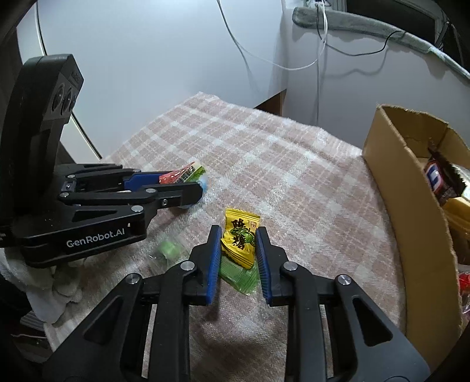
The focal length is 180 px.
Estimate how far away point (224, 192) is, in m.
0.16
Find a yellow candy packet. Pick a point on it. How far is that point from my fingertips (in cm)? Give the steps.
Where the fingertips would meet: pixel (237, 235), depth ≈ 12.9 cm
Yellow candy packet: pixel (237, 240), depth ≈ 12.1 cm
Forward = object depth − fingertip depth = 12.1 − 12.9 = -0.8 cm
Right of the fingertips ≈ 0.0 cm
Down from the fingertips ≈ 0.1 cm
Straight-line distance = √(forward² + right² + down²) = √((-0.8)² + 0.0² + 0.1²) = 0.8 cm
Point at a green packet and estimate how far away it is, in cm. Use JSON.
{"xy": [243, 280], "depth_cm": 11.2}
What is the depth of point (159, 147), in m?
0.23
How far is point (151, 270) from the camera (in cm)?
12.3
